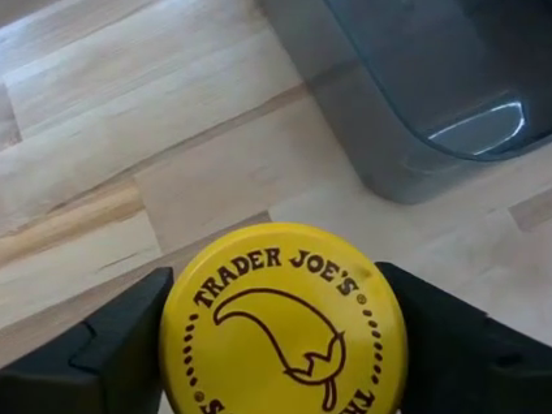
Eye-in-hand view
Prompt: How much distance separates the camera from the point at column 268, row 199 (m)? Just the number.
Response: 0.199

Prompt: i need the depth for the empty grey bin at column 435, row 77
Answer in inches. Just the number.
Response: 8.2

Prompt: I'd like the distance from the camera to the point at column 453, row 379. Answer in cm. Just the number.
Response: 7.1

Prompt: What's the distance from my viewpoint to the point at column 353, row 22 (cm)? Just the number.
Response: 21.7

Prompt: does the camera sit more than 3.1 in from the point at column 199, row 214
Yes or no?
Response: Yes

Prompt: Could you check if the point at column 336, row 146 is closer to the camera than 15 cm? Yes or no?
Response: No

